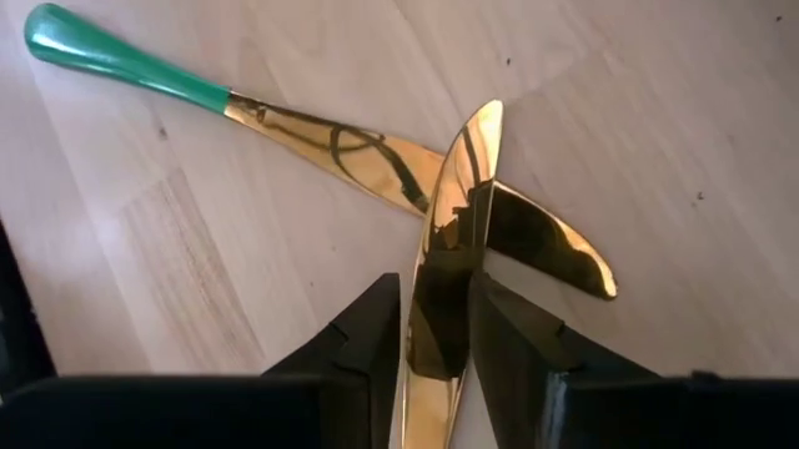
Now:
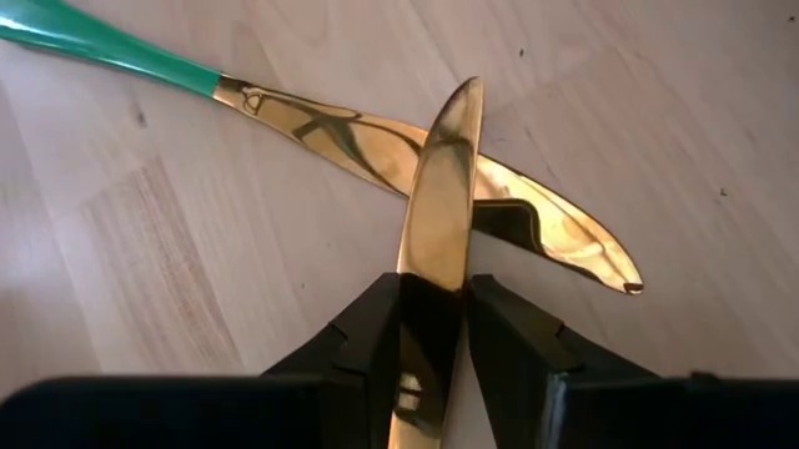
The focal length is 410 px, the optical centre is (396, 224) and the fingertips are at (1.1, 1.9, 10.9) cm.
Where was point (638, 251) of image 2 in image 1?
[614, 254]
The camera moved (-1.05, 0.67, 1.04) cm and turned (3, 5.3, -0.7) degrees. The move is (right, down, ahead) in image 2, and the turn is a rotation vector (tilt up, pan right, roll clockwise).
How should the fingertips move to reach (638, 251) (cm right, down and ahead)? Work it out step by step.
In image 1: (614, 254)
Lens distortion: small
Without the rotation = (614, 254) rotated by (-3, -5.3, 0.7) degrees = (568, 276)
Shift in x = 568 - 638 = -70 px
Pixels from centre = 568 - 396 = 172 px
Depth = (focal length * move right - pixels from centre * move ahead) / shift = (410 * (-1.05) - 172 * 1.04) / (-70) = (-430.5 - 178.88) / (-70) = -609.38 / (-70) = 8.7 cm
Right of the camera = (x - centre x) * depth / focal length = (638 - 396) * 8.7 / 410 = 5.1 cm
Down from the camera = (y - centre y) * depth / focal length = (251 - 224) * 8.7 / 410 = 0.6 cm
From the fingertips = (right, down, depth) - fingertips = (5.1, 0.6, 8.7) - (1.1, 1.9, 10.9) = (4.0, -1.3, -2.2) cm
Between the fingers? no
